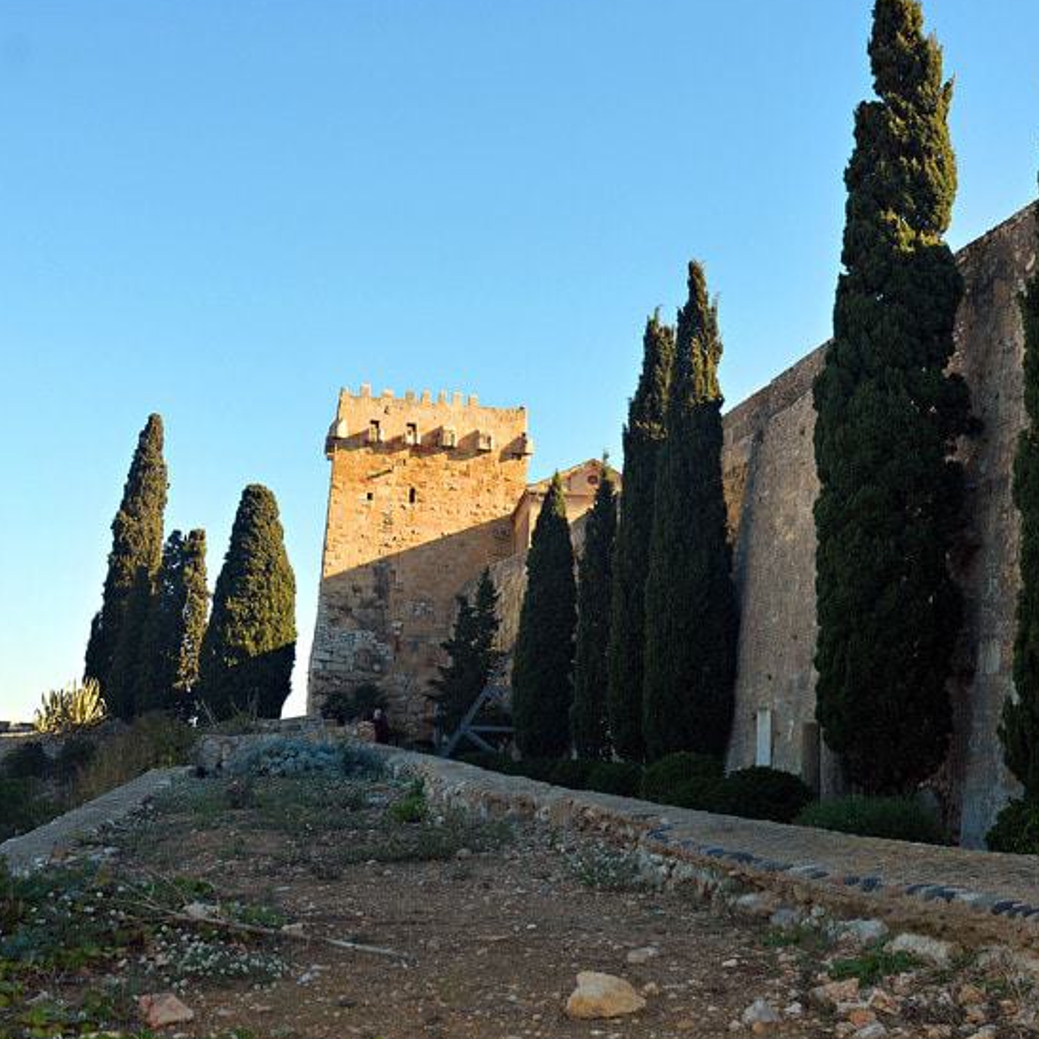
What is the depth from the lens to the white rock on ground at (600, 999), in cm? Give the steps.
Edges: (566, 1000), (646, 1000)
Physical size across the view ≈ 23.2 cm
Size in pixels = 646 − 566 = 80 px
Focal length ≈ 1440 px
Distance from the camera = focal length × physical size ÷ size in pixels = 1440 × 23.2 ÷ 80 = 417.6 cm
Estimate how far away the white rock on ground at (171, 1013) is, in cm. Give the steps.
Edges: (140, 1015), (193, 1008)
Physical size across the view ≈ 15.0 cm
Size in pixels = √((193 − 140)² + (1015 − 1008)²) = 53 px
Distance from the camera = focal length × physical size ÷ size in pixels = 1440 × 15.0 ÷ 53 = 407.5 cm
